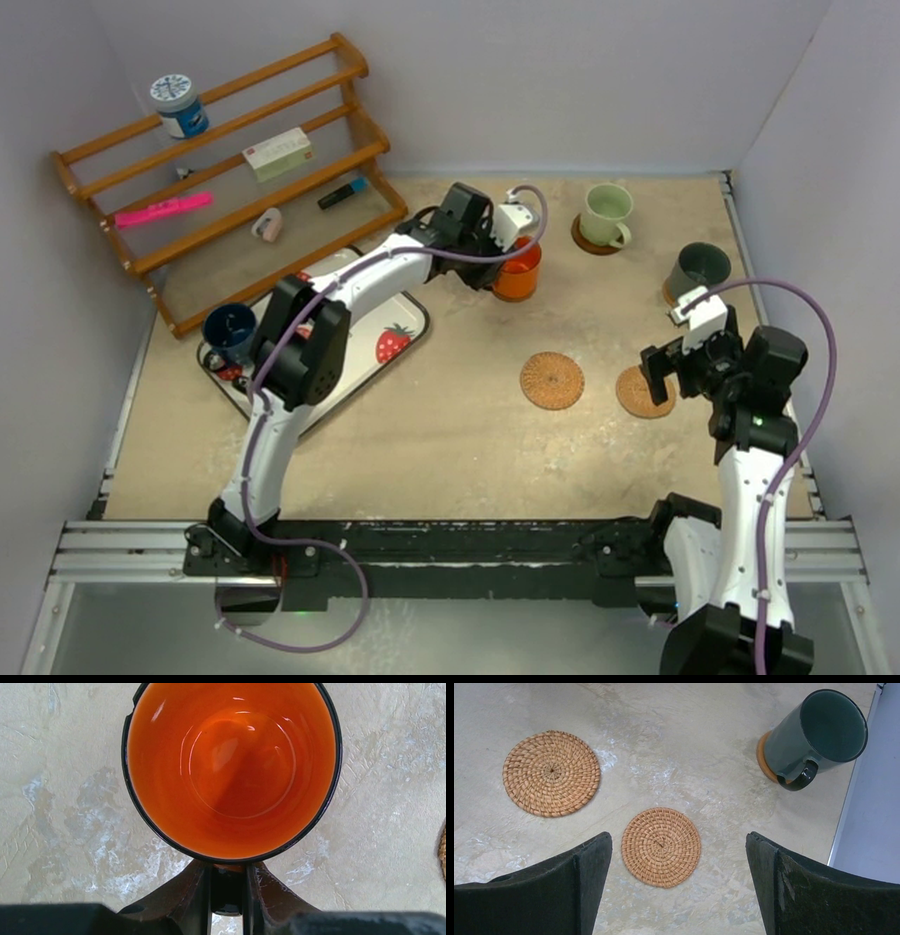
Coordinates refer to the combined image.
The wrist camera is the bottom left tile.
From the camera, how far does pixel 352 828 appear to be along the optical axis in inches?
7.56

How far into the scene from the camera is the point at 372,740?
187mm

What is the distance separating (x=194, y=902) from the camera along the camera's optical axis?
0.078 metres

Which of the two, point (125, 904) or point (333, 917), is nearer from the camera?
point (333, 917)

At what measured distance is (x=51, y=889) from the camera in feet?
0.721

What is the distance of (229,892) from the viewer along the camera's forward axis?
123mm

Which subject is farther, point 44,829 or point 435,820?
point 44,829

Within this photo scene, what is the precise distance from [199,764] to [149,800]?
0.047 metres

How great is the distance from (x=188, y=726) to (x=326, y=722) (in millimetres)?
68

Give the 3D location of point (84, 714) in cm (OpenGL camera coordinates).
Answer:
(-10.2, 6.9, -20.8)

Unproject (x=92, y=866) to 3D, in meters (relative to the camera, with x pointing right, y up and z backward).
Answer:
(-0.099, -0.044, -0.215)

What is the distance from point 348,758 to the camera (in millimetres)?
189

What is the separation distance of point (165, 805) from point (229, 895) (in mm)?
50

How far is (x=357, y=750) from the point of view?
18.8cm

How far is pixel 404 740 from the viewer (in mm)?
184

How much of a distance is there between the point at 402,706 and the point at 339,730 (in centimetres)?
12.5
